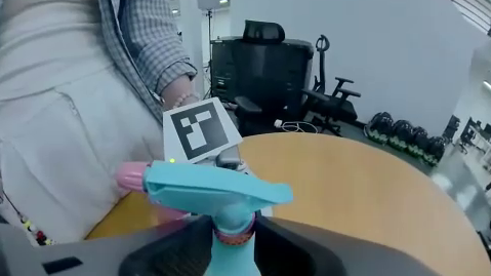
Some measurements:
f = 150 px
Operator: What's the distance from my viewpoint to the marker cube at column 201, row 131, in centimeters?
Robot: 16
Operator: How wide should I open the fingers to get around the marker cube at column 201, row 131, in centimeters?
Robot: 8
